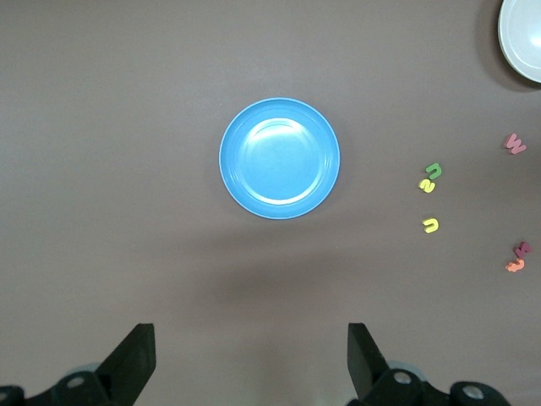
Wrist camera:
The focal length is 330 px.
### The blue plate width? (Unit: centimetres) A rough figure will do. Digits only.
20

